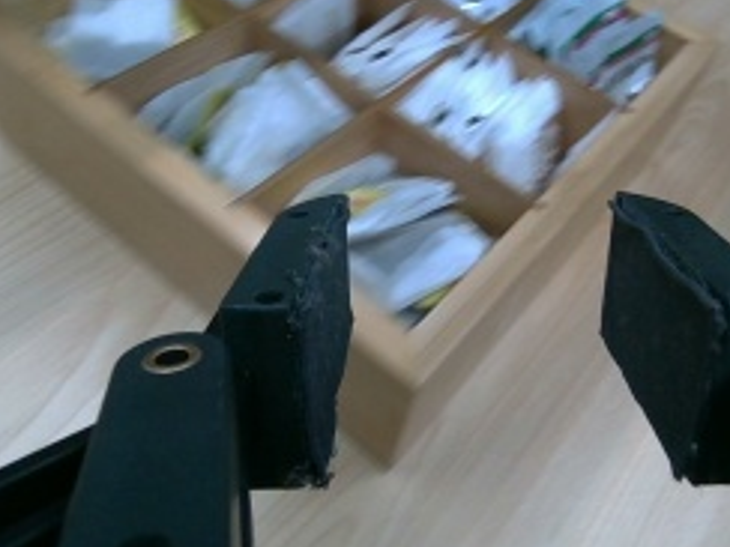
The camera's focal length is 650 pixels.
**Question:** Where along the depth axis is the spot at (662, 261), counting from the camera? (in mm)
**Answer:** 81 mm from the camera.

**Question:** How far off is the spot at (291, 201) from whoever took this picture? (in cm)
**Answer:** Estimated at 22.6 cm.

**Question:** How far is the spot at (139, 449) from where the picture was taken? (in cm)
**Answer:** 6.3 cm, roughly.

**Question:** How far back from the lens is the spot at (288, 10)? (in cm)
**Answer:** Looks like 27.1 cm.

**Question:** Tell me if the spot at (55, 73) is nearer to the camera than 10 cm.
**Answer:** No

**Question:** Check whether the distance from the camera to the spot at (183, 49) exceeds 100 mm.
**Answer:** Yes

